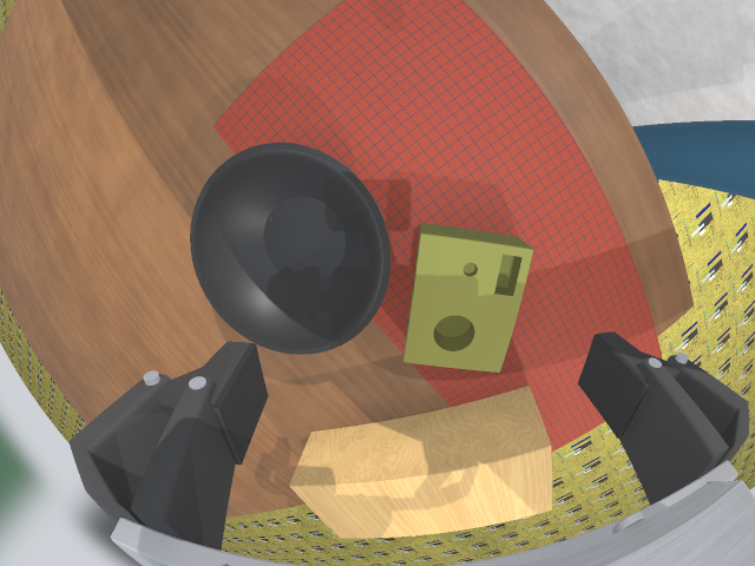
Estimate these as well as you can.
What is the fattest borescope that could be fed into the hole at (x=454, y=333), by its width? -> 2.8 cm
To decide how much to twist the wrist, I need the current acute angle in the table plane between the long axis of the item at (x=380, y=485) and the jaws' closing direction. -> 21°
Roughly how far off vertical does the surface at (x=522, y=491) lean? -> 90°
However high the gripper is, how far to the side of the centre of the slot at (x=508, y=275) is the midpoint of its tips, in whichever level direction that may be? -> 5.0 cm
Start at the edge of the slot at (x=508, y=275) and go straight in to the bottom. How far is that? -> 1.5 cm
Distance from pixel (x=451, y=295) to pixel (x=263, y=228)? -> 14.8 cm
